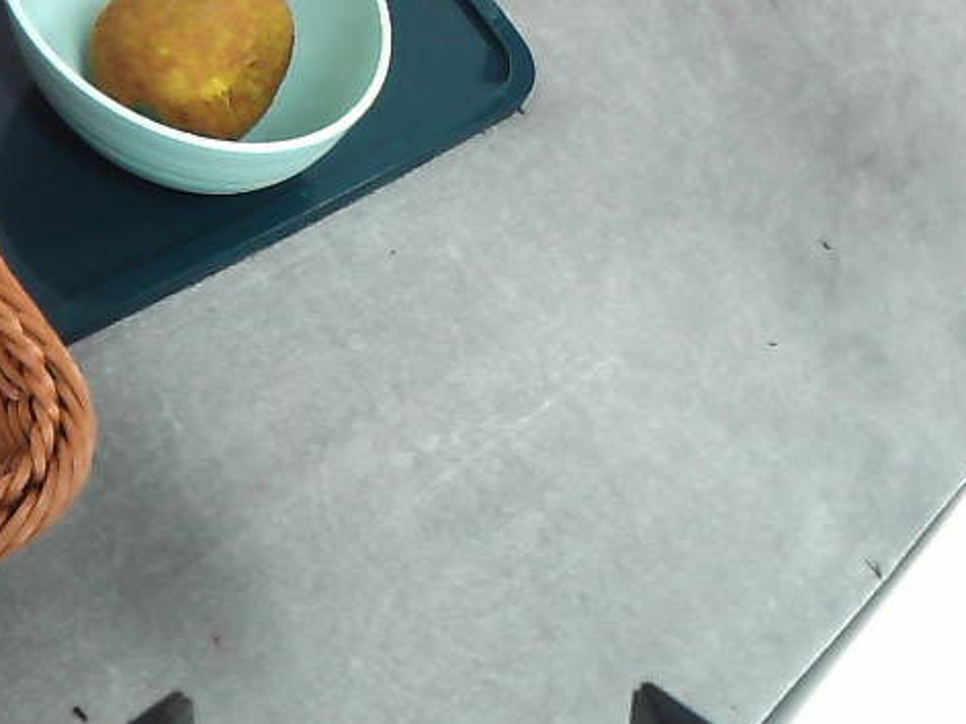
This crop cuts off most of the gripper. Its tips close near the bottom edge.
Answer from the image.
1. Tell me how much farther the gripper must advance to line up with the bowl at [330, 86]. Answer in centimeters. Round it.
24 centimeters
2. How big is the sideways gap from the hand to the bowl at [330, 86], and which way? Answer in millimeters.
30 millimeters to the left
